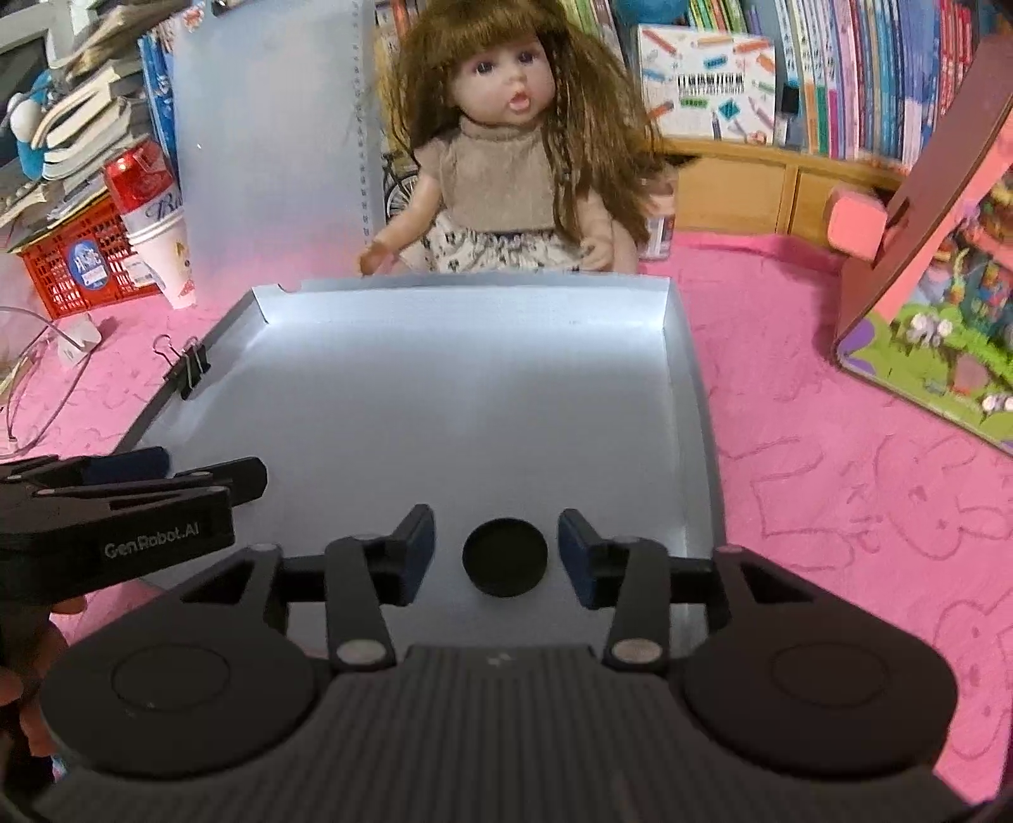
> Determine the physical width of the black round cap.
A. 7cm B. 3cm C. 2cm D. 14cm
B
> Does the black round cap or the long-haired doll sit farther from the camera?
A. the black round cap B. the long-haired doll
B
